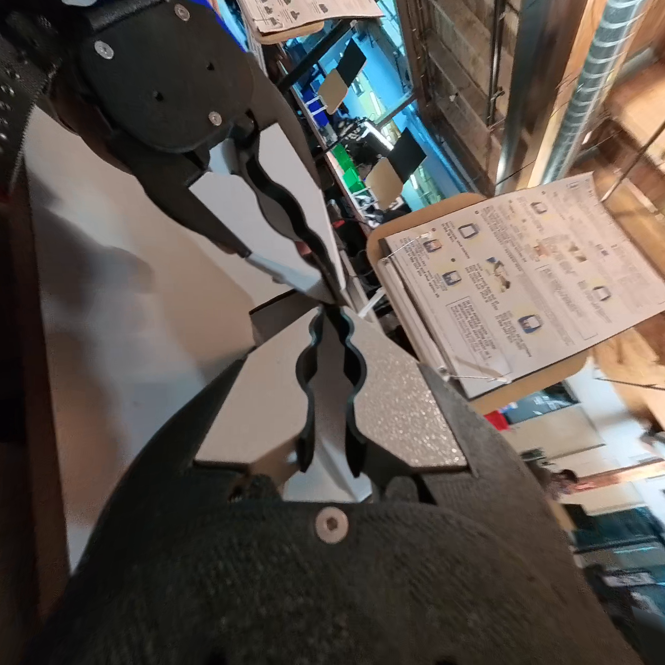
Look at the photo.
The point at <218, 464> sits 64 mm from the camera.
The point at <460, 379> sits 401 mm from the camera.
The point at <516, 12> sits 3454 mm from the camera.
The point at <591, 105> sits 2370 mm from the camera.
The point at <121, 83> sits 114 mm from the camera.
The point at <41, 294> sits 159 mm from the camera.
